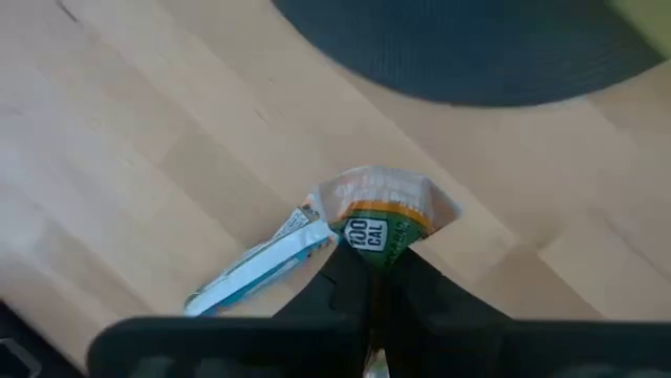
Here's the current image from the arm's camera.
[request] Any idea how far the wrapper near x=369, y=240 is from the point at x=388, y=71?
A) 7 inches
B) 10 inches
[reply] A) 7 inches
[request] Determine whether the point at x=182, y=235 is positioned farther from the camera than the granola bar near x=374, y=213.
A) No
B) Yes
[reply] B) Yes
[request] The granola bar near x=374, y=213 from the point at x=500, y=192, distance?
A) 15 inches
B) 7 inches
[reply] B) 7 inches
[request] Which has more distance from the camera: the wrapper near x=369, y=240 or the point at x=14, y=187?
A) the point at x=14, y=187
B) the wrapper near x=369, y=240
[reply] A) the point at x=14, y=187
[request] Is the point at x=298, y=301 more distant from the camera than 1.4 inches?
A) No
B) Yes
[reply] B) Yes
